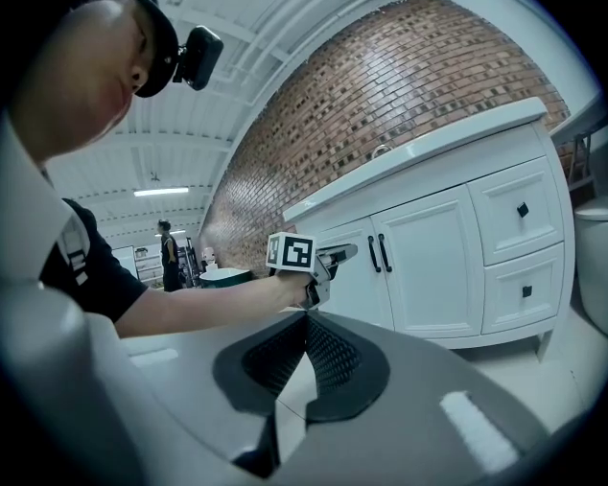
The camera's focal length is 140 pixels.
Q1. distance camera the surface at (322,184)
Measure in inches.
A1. The camera is 41.2 inches from the surface at (322,184).

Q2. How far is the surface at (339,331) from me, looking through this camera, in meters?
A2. Its depth is about 0.078 meters.

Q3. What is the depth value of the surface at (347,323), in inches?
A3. Roughly 3.4 inches from the viewpoint.

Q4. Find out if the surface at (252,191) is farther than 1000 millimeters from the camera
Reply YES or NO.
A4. YES

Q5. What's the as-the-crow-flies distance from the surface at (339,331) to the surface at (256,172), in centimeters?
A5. I'd say 192.8 centimeters.

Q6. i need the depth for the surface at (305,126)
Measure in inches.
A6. Looks like 40.8 inches.

